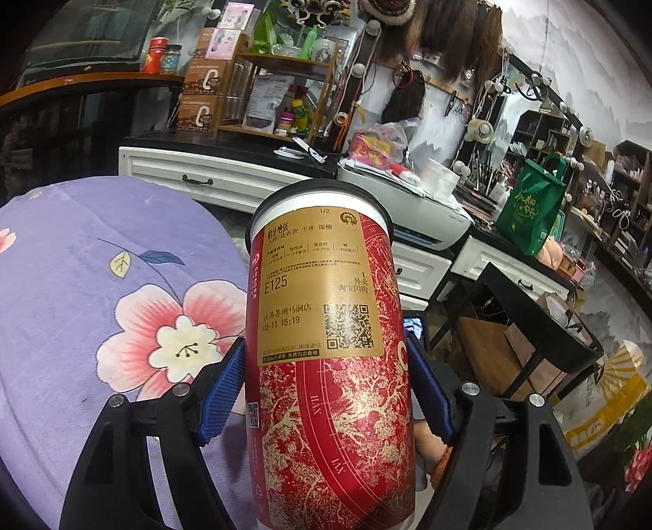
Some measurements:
the spot at pixel (177, 264) depth estimate ... 0.240 m
the spot at pixel (272, 472) camera depth ... 0.062 m
depth of the spot at pixel (463, 124) ... 0.827 m
lens-to-spot at pixel (291, 146) distance ... 0.767 m
the spot at pixel (437, 269) z distance from camera ... 0.780 m
